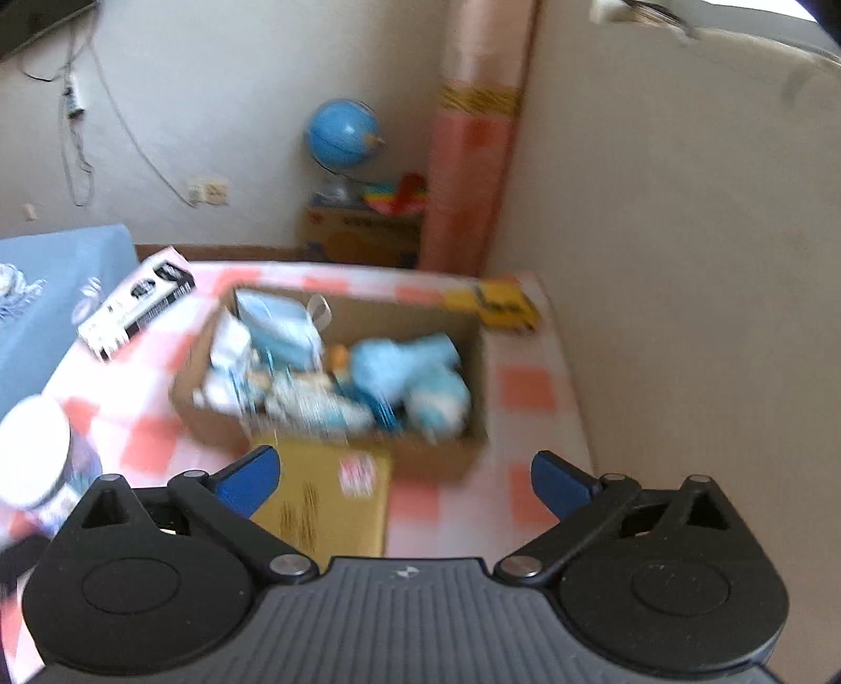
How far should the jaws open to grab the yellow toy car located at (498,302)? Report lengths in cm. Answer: Roughly 5.0cm.
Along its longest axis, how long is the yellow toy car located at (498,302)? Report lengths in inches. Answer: Roughly 4.0in.
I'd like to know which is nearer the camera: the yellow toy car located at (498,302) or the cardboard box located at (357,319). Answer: The cardboard box.
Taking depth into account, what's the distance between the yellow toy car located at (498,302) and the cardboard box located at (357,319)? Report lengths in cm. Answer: Roughly 15.0cm.
